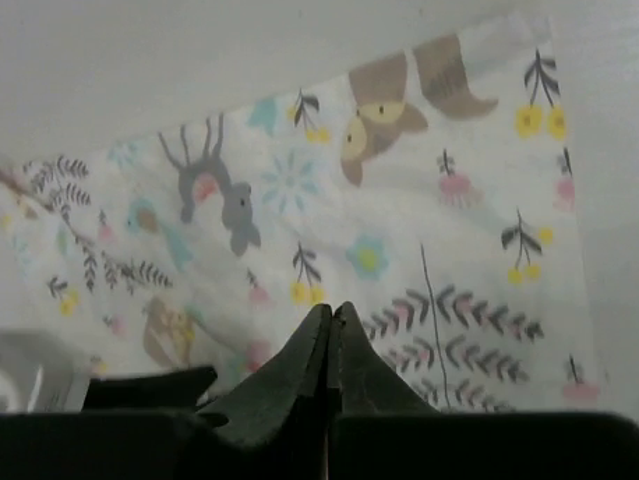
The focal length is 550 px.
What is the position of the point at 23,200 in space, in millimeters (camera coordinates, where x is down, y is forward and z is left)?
(-36, 518, 270)

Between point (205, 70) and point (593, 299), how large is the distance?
266 mm

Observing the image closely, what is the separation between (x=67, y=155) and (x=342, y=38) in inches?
10.96

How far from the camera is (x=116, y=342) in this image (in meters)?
0.463

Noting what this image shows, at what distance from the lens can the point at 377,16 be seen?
0.928 feet

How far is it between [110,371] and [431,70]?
0.364m

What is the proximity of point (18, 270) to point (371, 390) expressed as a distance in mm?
542

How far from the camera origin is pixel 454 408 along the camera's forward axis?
0.291 m

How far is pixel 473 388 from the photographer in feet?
0.928

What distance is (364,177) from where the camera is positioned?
0.989ft

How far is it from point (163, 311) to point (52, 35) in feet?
0.792

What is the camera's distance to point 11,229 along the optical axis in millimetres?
538

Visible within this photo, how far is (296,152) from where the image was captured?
1.068ft

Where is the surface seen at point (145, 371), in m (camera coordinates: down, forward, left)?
(0.105, 0.444, 0.137)

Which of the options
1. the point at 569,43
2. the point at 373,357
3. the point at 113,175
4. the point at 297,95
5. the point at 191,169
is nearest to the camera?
the point at 373,357

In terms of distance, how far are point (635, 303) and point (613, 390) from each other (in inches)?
1.68

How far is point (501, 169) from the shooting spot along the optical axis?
0.257m

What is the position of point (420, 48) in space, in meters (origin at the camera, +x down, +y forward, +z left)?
(-0.095, 0.272, -0.050)

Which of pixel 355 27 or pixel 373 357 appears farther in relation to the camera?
pixel 355 27

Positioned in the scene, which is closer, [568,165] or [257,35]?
[568,165]

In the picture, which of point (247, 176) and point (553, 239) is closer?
point (553, 239)

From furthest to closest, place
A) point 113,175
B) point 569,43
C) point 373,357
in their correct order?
1. point 113,175
2. point 569,43
3. point 373,357

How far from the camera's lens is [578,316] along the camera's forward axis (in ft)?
0.809
